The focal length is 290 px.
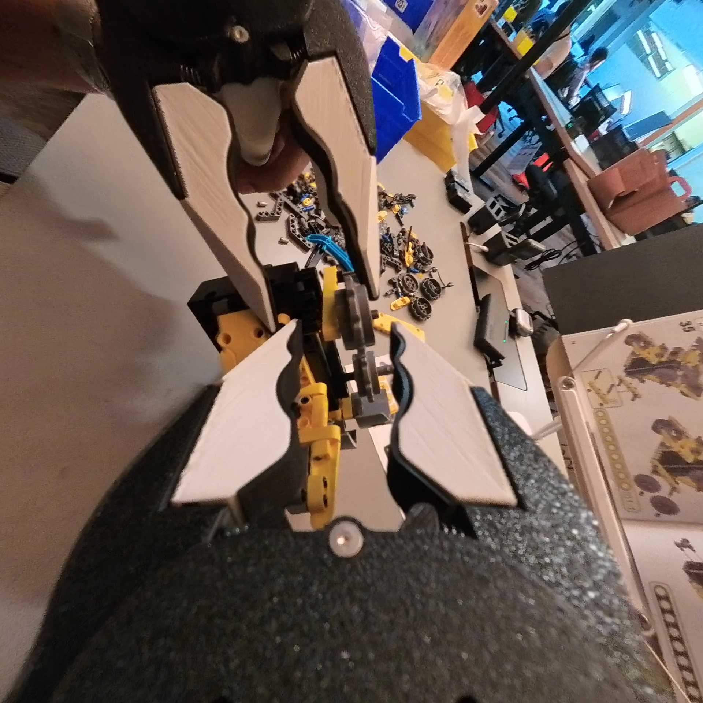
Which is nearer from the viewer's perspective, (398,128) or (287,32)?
(287,32)

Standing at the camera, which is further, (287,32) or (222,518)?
(287,32)

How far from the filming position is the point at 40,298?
212 millimetres

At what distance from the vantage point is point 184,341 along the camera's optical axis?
0.254m

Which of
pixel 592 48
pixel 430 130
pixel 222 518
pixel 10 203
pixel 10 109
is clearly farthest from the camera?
pixel 592 48

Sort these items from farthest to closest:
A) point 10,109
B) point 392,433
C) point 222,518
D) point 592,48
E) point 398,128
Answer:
point 592,48, point 10,109, point 398,128, point 392,433, point 222,518

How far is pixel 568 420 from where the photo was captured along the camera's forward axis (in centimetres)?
29.8

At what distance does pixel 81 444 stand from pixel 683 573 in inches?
17.13

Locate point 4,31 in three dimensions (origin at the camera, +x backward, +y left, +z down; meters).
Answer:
(-0.172, 0.202, -0.186)

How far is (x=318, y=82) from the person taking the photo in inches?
4.89

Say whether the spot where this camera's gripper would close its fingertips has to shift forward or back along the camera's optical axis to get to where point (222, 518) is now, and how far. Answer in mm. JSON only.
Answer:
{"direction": "back", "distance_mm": 94}

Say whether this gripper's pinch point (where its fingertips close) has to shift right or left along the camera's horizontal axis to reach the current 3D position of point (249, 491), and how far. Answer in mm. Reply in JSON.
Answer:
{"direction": "left", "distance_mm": 22}

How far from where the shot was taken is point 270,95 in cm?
14.1

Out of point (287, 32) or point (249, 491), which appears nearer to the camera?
point (249, 491)

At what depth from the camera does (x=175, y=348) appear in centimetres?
24.8

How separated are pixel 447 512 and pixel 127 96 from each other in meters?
0.173

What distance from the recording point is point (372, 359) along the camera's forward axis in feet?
0.524

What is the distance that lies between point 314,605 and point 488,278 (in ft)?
2.239

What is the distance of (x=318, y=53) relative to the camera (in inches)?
4.84

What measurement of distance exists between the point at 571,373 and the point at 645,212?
2.145 metres

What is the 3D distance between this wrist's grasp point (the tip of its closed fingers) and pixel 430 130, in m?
0.729

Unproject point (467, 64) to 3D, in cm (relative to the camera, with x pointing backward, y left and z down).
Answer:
(-338.4, -133.0, -328.8)

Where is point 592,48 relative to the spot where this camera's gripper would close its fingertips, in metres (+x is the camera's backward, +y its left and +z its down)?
(-4.451, -3.763, -4.709)

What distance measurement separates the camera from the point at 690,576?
0.703ft

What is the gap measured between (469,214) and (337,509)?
2.282 ft

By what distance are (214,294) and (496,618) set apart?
15.7cm

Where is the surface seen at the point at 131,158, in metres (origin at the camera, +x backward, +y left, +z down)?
(-0.289, 0.215, -0.189)
